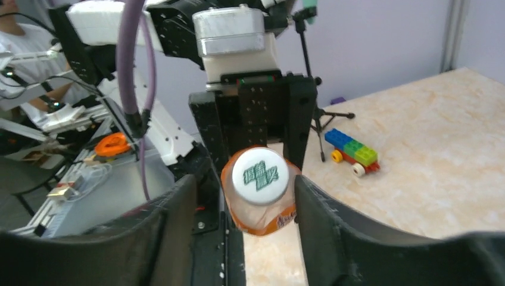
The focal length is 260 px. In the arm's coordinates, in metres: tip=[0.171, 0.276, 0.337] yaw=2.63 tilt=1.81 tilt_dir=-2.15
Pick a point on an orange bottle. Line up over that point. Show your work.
Orange bottle: at (258, 174)
Where the gripper would land: (258, 212)
Offset right in the image ≈ 0.011 m
Offset up in the image ≈ -0.013 m, after correcting for the viewing angle (in raw pixels, the point is above the landing spot)
Image right, in the arm's axes = (cos(yaw), sin(yaw)) = (cos(2.63), sin(2.63)) = (-0.872, 0.490)
Image up, in the arm's axes = (-sin(yaw), cos(yaw)) = (-0.490, -0.872)
Move = offset right * image right + offset up * image up = 0.011 * (-0.872, 0.490) + (-0.013) * (-0.490, -0.872) = (-0.003, 0.017) m
Target = tip + move = (0.171, 0.276) + (-0.003, 0.017) = (0.168, 0.293) m
Length of the move = sqrt((-0.003)^2 + 0.017^2) = 0.017 m
Lined up to begin with (within 0.02 m)? 0.017 < 0.02, so yes
